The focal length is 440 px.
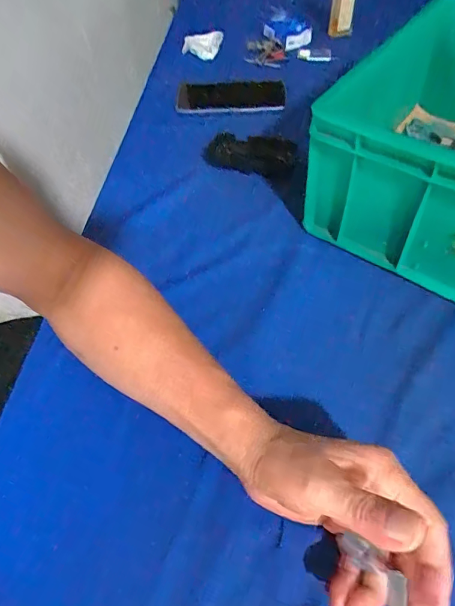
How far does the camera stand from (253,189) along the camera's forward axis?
20.54 inches

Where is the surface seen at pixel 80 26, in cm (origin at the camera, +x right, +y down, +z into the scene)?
(-33.7, -63.1, 100.0)

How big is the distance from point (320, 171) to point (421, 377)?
0.811 feet

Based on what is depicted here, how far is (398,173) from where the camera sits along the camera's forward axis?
36.3 cm

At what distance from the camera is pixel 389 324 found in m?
0.485

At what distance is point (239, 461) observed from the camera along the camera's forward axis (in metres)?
0.298

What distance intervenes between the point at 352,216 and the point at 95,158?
861mm

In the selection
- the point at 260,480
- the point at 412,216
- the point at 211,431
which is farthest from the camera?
the point at 412,216

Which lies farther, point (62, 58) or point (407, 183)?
point (62, 58)

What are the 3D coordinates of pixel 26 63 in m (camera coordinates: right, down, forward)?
(-0.471, -0.559, 1.024)

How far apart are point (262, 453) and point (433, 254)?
0.255m

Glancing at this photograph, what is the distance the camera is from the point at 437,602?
0.236 meters

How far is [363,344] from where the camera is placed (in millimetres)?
514

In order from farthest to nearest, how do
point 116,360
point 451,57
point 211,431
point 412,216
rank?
point 451,57
point 412,216
point 116,360
point 211,431

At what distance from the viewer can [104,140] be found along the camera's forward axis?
1094 mm

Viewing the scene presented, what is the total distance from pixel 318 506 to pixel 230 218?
39.2 cm

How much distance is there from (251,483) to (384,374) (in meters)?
0.274

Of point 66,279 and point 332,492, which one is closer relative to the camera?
point 332,492

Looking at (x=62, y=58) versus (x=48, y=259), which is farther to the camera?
(x=62, y=58)

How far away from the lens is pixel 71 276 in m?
0.365

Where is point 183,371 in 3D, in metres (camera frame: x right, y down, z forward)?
(-0.033, 0.051, 0.327)

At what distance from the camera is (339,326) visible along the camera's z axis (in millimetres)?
526

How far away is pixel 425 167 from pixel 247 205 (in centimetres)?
23.1
